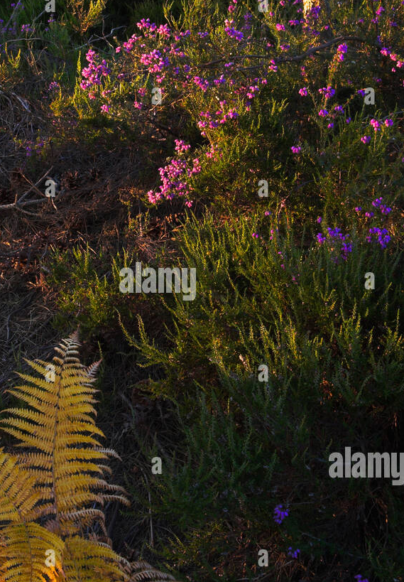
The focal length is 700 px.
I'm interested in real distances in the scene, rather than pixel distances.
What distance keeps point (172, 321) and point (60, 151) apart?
148 cm

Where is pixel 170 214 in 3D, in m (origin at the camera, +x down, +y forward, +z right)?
(-0.38, 3.54, -0.16)

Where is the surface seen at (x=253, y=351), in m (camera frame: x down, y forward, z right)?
(0.23, 2.64, 0.19)

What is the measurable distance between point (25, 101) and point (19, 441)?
7.62ft

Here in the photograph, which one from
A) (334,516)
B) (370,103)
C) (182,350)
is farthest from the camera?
(370,103)

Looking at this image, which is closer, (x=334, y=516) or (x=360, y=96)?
(x=334, y=516)

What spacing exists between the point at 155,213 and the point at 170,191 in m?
0.27

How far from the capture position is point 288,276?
2726 millimetres

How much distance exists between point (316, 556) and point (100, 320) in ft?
4.26

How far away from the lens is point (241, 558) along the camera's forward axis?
229cm

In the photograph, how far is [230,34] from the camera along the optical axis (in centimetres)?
361

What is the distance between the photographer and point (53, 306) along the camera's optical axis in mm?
3343

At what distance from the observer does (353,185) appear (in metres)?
2.94

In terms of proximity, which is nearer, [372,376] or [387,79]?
[372,376]

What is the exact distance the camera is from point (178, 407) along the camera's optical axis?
8.04 ft

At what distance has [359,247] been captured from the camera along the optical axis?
2.70 meters

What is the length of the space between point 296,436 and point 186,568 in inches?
24.2

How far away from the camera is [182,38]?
3.86 metres

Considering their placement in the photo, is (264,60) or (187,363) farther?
(264,60)

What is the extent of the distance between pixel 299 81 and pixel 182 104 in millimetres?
609

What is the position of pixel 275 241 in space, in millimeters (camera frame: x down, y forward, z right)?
(-192, 2774, 285)

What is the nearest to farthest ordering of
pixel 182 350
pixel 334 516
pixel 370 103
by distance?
1. pixel 334 516
2. pixel 182 350
3. pixel 370 103

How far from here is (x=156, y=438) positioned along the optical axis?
272 centimetres
